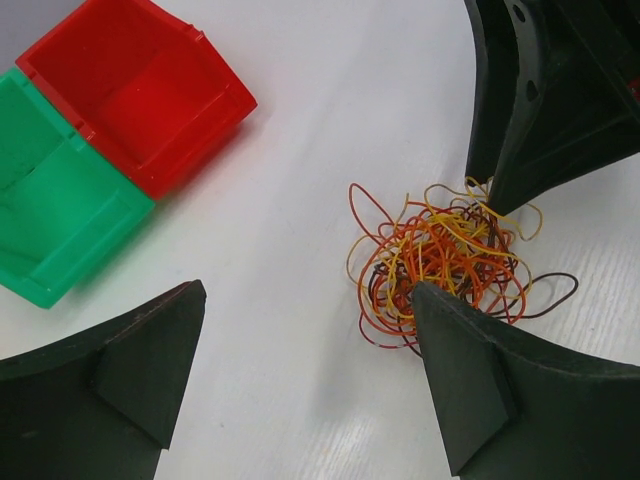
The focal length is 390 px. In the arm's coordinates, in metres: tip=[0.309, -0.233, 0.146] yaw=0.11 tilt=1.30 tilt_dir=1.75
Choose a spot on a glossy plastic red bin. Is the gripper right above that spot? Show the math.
Glossy plastic red bin: at (134, 77)
Spot straight below the gripper: (364, 343)
Gap right in the picture ≈ -0.225 m
Gap up in the picture ≈ 0.282 m
Picture right, in the arm's axes = (cos(yaw), sin(yaw)) = (cos(0.11), sin(0.11)) = (0.994, 0.110)
Picture up, in the arm's axes = (-sin(yaw), cos(yaw)) = (-0.110, 0.994)
Move = gap right × picture right + gap up × picture up = -0.225 × (0.994, 0.110) + 0.282 × (-0.110, 0.994) = (-0.255, 0.256) m
Goal = tip + move = (0.309, -0.233) + (-0.255, 0.256) = (0.054, 0.023) m
Distance to move = √((-0.255)² + 0.256²) = 0.361 m
Lined up (within 0.02 m)? 0.361 ≥ 0.02, so no
